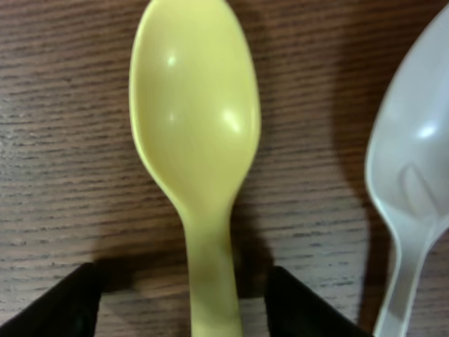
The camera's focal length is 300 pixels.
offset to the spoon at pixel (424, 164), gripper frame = Right: 6.6 centimetres, up: 3.8 centimetres, forward: 0.3 centimetres
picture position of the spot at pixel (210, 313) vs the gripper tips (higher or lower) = Lower
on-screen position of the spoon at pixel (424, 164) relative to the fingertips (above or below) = Above
